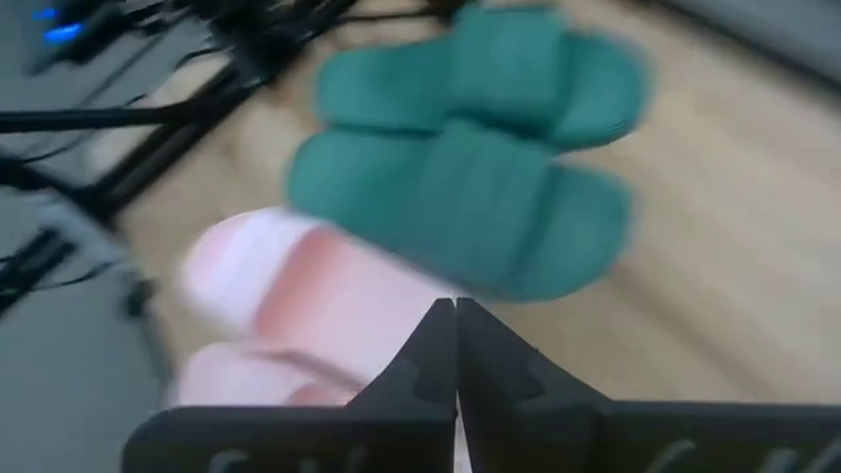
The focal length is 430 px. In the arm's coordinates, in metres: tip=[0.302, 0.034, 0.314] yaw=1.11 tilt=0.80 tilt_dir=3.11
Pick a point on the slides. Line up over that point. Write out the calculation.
Slides: at (459, 171)
Where the gripper would land: (567, 371)
Gap right in the picture ≈ -0.036 m
Gap up in the picture ≈ 0.113 m
Picture right, in the arm's axes = (cos(yaw), sin(yaw)) = (cos(1.11), sin(1.11)) = (0.445, 0.896)
Picture up, in the arm's axes = (-sin(yaw), cos(yaw)) = (-0.896, 0.445)
Move = gap right × picture right + gap up × picture up = -0.036 × (0.445, 0.896) + 0.113 × (-0.896, 0.445) = (-0.117, 0.018) m
Target = tip + move = (0.302, 0.034) + (-0.117, 0.018) = (0.185, 0.052) m
Length of the move = √((-0.117)² + 0.018²) = 0.118 m
Already lined up (within 0.02 m)? 0.118 ≥ 0.02, so no
